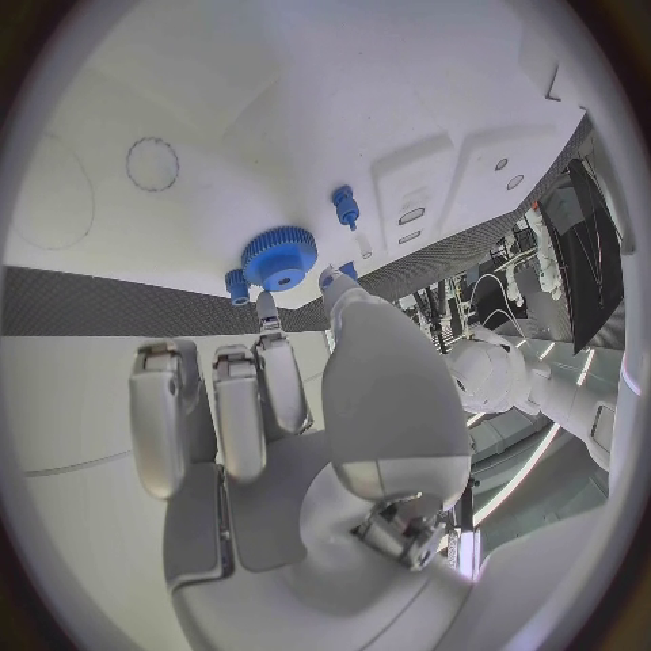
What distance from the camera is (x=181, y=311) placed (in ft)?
0.592

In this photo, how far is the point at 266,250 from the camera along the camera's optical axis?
0.117 metres

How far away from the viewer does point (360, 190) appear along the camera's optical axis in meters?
0.106

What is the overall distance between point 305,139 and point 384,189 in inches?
2.43

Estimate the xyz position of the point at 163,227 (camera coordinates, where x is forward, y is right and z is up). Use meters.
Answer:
(0.074, -0.087, 0.044)

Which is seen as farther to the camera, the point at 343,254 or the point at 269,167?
the point at 343,254

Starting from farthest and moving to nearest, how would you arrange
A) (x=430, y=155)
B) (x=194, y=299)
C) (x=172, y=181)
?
(x=194, y=299) → (x=430, y=155) → (x=172, y=181)

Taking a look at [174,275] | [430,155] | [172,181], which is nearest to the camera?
[172,181]

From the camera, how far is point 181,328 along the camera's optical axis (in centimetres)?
22.7

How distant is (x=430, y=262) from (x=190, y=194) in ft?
1.238

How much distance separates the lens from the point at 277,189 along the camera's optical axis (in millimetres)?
88

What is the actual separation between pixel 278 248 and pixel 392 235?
0.110 meters

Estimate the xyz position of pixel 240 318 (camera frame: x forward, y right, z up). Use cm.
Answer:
(27.9, -12.7, 1.0)

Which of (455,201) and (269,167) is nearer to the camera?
(269,167)

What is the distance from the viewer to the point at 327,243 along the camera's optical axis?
15.8 centimetres

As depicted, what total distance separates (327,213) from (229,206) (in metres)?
0.066

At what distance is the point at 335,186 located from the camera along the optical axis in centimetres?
9.9

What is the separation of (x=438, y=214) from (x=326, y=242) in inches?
4.60

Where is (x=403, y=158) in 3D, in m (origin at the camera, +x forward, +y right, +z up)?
(0.084, 0.049, 0.079)

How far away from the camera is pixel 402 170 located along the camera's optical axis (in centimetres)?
9.0

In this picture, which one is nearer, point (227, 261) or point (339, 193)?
point (339, 193)

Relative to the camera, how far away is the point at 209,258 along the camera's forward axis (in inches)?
4.60

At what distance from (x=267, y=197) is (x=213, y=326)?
0.238m
